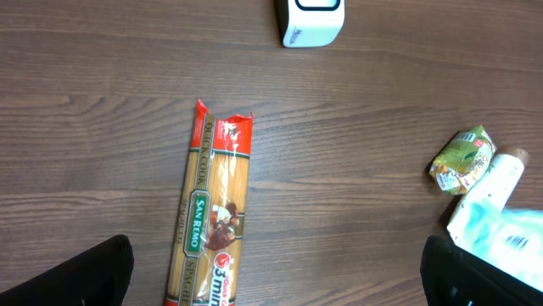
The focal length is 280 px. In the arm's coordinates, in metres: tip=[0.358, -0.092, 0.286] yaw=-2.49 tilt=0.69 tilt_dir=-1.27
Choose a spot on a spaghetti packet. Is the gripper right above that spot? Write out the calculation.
Spaghetti packet: pixel (204, 268)
Going straight down, the gripper lands at: (214, 216)
Error right in the picture ≈ -0.008 m
Error up in the picture ≈ -0.060 m
Picture right, in the arm's axes = (cos(yaw), sin(yaw)) = (cos(-2.49), sin(-2.49)) = (-0.795, -0.606)
Picture up, in the arm's axes = (-sin(yaw), cos(yaw)) = (0.606, -0.795)
Move = error right · picture right + error up · picture up = -0.008 · (-0.795, -0.606) + (-0.060) · (0.606, -0.795) = (-0.030, 0.053) m
Target = tip + move = (0.358, -0.092) + (-0.030, 0.053) = (0.328, -0.039) m
Distance to move = √((-0.030)² + 0.053²) = 0.061 m
Lined up (within 0.02 m)? 0.061 ≥ 0.02, so no
